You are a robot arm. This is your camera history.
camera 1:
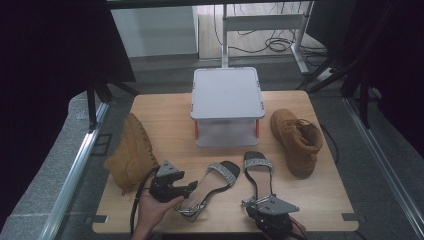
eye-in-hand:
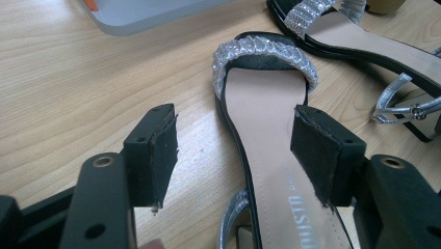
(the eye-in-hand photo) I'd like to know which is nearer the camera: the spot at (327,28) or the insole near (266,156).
The insole near (266,156) is the nearer one.
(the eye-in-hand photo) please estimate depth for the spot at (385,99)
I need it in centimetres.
Somewhere near 22.0 cm.
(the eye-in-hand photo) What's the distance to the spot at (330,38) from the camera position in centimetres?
It's about 25.6 cm away.
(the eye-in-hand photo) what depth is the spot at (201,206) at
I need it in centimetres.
That's 16.2 cm.
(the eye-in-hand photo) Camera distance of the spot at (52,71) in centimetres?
Looks like 19.3 cm.
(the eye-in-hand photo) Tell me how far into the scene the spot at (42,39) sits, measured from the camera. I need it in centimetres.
Looks like 20.7 cm.
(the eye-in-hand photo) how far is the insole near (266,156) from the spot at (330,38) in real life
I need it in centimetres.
That's roughly 18.8 cm.
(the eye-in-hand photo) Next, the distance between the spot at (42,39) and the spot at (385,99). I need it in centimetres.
I'd say 33.1 cm.
